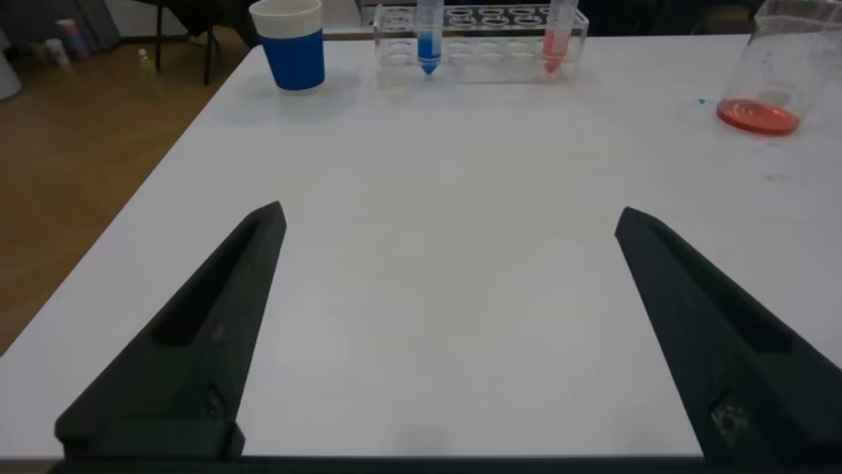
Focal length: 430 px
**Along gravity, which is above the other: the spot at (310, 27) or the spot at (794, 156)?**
spot at (310, 27)

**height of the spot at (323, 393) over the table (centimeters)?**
0.0

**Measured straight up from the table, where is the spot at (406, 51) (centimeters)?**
3.1

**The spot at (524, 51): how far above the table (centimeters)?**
3.1

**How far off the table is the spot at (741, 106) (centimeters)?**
2.3

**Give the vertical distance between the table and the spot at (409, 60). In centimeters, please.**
2.5

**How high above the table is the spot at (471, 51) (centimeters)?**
3.2

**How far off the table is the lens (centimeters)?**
22.2

